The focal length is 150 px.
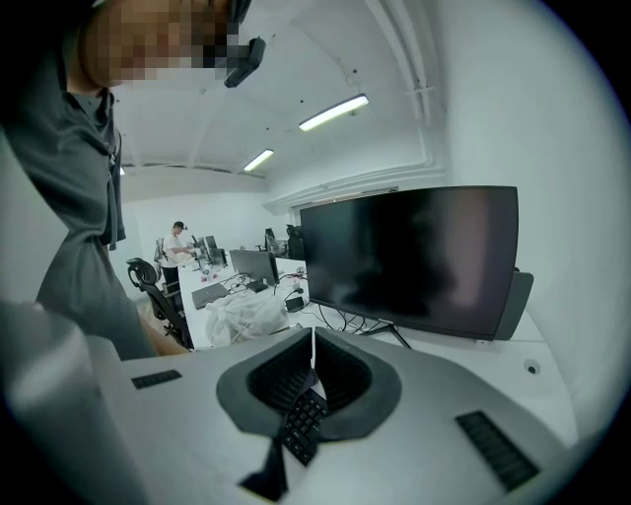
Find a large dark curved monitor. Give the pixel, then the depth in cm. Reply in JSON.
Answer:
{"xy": [414, 255], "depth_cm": 32.3}

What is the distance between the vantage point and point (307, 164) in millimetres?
3371

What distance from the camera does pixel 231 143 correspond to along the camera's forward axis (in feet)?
8.494

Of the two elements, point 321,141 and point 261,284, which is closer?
point 261,284

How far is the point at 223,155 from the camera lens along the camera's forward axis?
2.943 meters

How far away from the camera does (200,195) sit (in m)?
3.127

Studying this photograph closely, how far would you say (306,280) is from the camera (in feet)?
3.325

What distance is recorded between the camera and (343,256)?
1.477 ft

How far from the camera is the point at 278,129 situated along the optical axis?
2.467 metres

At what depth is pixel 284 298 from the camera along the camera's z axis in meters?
0.810

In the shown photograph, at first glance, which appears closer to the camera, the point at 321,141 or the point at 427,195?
the point at 427,195

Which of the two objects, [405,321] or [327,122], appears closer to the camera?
[405,321]

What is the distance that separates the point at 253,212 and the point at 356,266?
14.220 feet

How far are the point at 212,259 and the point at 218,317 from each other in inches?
77.48

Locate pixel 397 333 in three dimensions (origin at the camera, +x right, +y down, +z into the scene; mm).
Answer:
(279, 269, 435)

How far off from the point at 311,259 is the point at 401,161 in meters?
2.862

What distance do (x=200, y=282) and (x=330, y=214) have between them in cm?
144.7

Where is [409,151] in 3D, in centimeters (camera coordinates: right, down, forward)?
(166.8, -183.0, 207.5)
